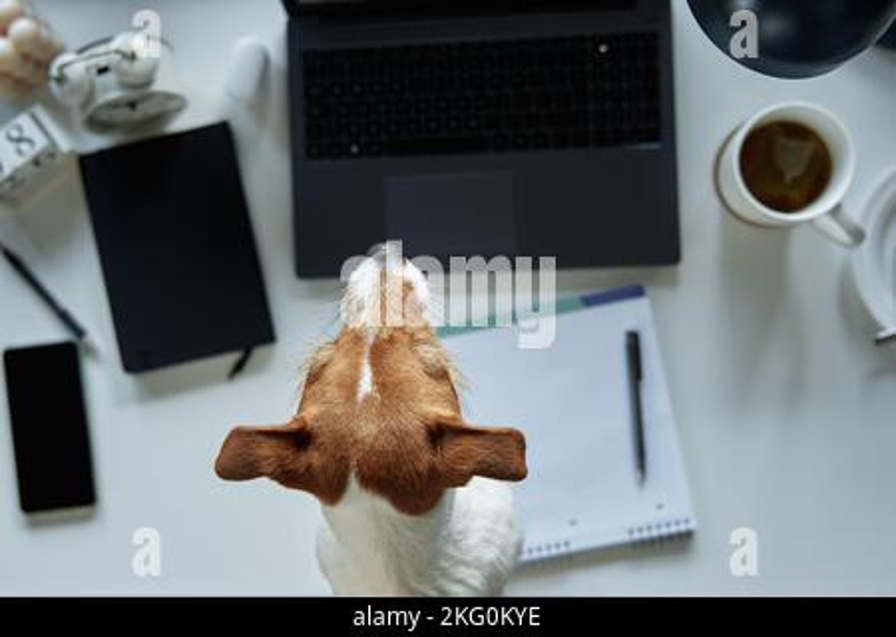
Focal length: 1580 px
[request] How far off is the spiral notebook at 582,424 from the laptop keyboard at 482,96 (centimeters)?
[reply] 30.5 cm
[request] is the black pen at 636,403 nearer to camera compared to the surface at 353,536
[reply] No
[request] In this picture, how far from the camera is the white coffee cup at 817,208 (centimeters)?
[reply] 134.4 cm
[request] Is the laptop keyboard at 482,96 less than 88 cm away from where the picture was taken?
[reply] No
